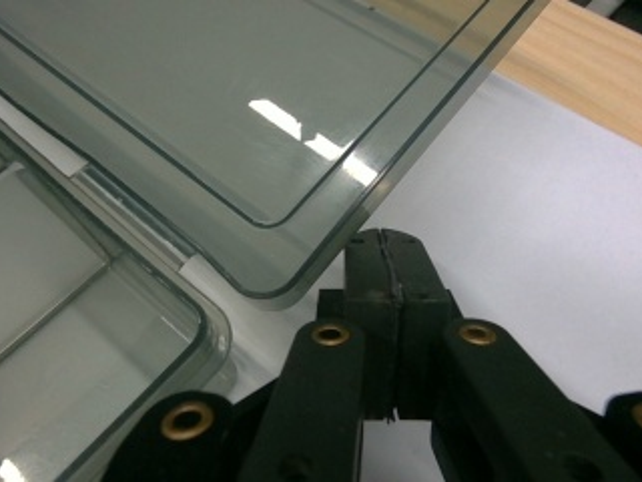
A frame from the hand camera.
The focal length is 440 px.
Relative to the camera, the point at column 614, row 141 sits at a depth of 5.4in.
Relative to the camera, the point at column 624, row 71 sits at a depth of 7.4in.
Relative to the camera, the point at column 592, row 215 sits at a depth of 4.9in.
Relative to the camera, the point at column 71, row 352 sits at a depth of 4.2in.
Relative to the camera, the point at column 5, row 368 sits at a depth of 4.1in.
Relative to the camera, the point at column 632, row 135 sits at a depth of 6.8in.
